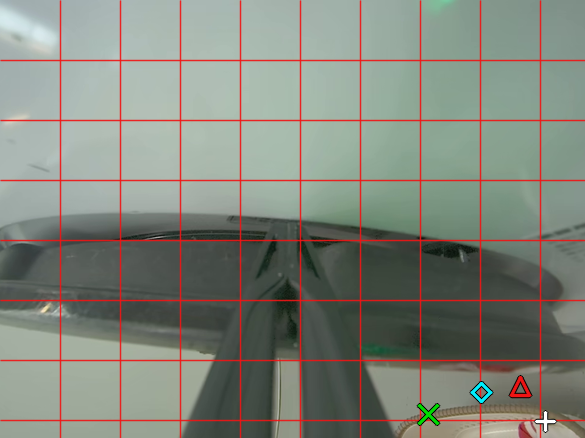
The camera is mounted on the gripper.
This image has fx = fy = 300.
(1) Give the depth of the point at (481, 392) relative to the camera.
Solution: 48.8 centimeters
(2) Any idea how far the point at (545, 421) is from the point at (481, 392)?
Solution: 11.8 centimeters
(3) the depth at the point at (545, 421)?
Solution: 37.3 centimeters
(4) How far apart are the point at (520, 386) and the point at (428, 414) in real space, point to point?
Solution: 14.4 centimeters
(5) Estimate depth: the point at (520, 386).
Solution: 46.1 centimeters
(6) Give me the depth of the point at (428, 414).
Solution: 48.1 centimeters
